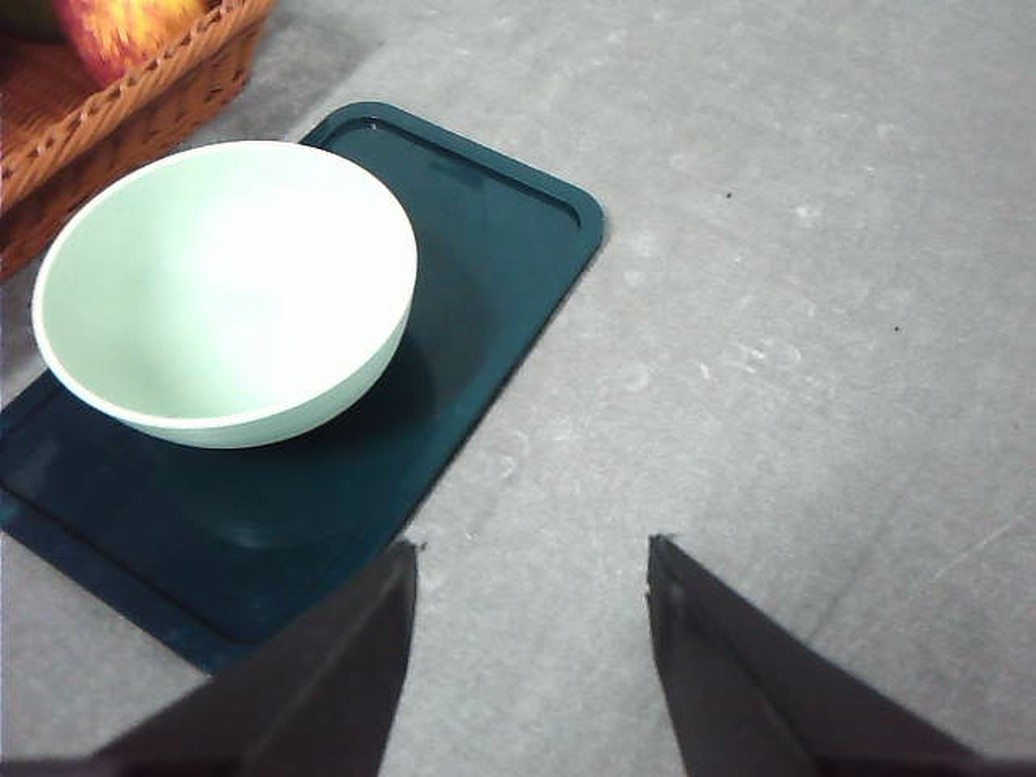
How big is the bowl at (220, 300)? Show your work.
Real size ≈ 13.0 cm
Opposite edges: (34, 294), (411, 294)
Apparent size = 411 - 34 = 377 px
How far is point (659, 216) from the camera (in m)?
0.377
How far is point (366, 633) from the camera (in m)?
0.093
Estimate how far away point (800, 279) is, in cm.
35.9
